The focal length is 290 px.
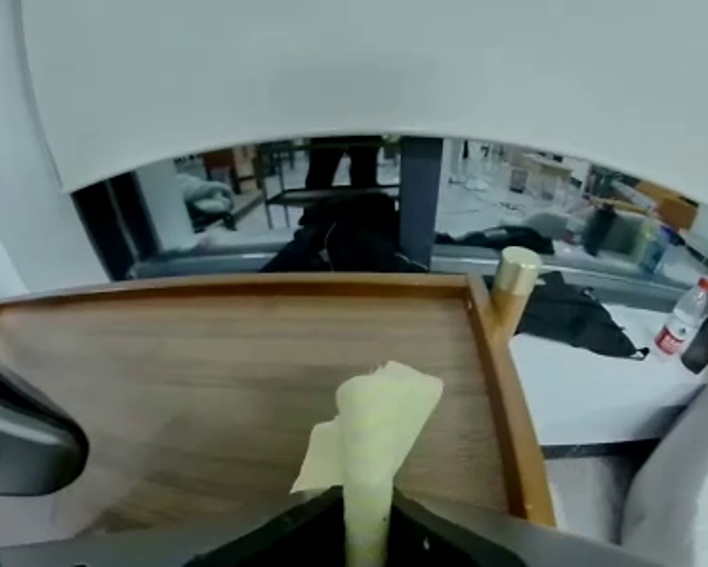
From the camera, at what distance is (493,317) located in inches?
6.39

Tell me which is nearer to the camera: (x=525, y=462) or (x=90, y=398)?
(x=525, y=462)

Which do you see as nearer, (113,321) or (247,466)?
(247,466)

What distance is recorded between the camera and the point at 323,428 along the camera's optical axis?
12.4cm

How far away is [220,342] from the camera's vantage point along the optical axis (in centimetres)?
18.4

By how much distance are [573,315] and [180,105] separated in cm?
90.2

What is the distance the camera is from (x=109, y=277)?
2.518ft

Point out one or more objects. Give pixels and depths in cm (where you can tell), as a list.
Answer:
- cloth [367,428]
- paper roll [516,268]: 15.8 cm

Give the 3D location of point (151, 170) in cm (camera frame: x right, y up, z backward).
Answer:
(-71.9, 43.7, -94.2)

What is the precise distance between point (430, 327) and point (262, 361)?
0.11 meters

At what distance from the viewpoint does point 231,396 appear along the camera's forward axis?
14.8cm

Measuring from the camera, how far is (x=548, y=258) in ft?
2.63

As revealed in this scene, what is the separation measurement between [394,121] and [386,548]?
1.775 feet

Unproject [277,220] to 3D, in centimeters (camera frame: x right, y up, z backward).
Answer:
(-37.4, 31.9, -144.5)

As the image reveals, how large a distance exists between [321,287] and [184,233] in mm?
1184

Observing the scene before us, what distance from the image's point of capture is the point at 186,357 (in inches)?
6.88

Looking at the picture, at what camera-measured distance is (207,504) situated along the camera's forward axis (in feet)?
0.32

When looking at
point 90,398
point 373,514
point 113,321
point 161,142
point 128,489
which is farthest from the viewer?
point 161,142
